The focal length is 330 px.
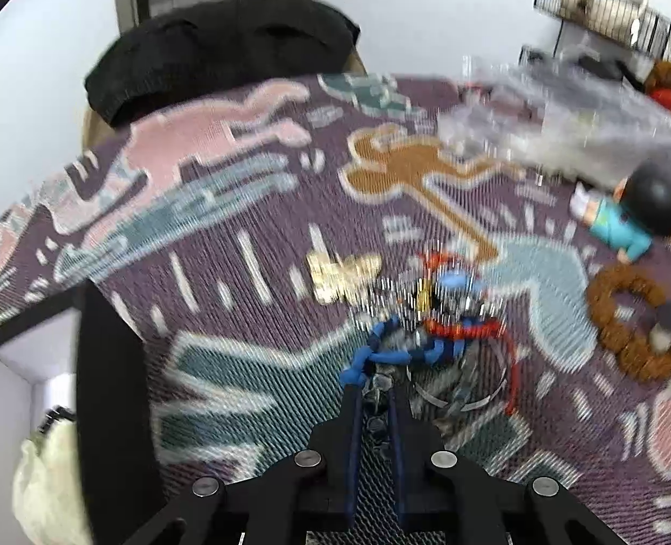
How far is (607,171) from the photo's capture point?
0.22m

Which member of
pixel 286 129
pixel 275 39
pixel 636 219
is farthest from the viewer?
pixel 275 39

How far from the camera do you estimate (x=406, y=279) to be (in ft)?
0.60

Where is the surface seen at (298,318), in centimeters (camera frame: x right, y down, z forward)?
(-1.9, 2.3, 16.9)

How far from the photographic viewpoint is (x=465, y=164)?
270mm

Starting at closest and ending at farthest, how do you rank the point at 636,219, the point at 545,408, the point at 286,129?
the point at 545,408 < the point at 636,219 < the point at 286,129

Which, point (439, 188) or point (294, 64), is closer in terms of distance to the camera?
point (439, 188)

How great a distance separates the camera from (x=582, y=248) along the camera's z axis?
20.4cm

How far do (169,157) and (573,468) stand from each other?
392 mm

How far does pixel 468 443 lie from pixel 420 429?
0.06 meters

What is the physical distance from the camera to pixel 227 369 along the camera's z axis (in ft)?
0.49

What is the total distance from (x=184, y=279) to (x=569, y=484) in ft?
0.76

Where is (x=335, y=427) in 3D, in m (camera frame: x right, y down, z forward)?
(-0.001, 0.045, 0.090)

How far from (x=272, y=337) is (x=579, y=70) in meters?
0.41

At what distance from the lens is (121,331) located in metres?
0.13

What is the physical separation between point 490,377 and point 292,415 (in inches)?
3.78

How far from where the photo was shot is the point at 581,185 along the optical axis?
24.4 cm

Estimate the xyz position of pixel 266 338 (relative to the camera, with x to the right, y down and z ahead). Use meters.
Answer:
(-0.035, 0.032, 0.162)

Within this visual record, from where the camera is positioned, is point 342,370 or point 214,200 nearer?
point 342,370

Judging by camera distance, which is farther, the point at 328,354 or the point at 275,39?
the point at 275,39

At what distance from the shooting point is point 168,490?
0.359ft

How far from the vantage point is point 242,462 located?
0.397ft

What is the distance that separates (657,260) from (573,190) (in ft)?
0.36
